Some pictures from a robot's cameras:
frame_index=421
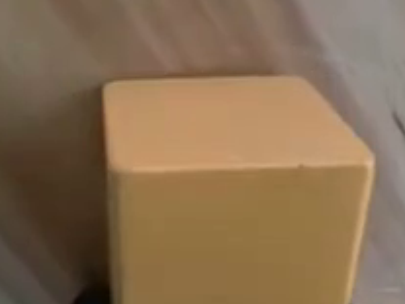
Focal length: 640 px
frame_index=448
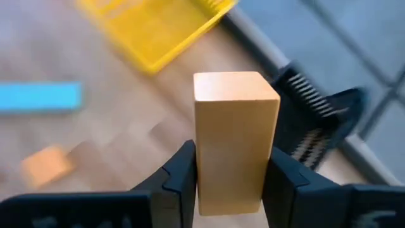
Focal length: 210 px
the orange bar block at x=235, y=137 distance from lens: 3.1 inches
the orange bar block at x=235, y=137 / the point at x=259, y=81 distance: 1.0 inches
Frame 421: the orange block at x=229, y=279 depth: 2.9 inches
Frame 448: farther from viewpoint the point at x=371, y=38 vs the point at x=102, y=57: The point at x=371, y=38
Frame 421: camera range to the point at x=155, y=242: 2.8 inches
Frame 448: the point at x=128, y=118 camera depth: 10.2 inches
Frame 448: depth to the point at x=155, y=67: 8.8 inches
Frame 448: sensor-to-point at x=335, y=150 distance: 12.6 inches
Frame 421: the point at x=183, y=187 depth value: 2.7 inches
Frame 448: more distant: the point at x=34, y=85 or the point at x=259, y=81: The point at x=34, y=85
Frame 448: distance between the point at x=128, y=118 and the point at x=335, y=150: 12.3 inches
